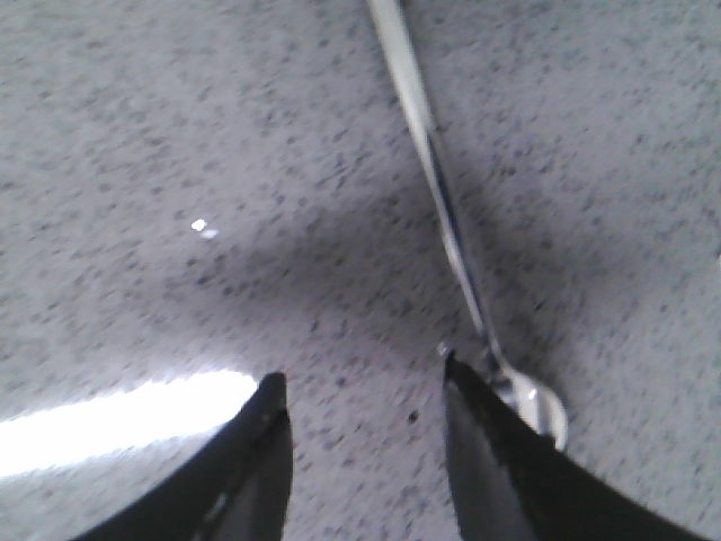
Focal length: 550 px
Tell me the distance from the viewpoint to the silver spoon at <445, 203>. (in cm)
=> 18.6 cm, roughly.
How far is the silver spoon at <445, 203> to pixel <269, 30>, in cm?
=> Estimated: 8.0 cm.
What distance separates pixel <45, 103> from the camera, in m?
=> Close to 0.174 m.
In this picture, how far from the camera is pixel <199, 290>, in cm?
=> That's 18.0 cm.
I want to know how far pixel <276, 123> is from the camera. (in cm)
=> Around 18.1 cm.
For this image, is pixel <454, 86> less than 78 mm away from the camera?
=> No.
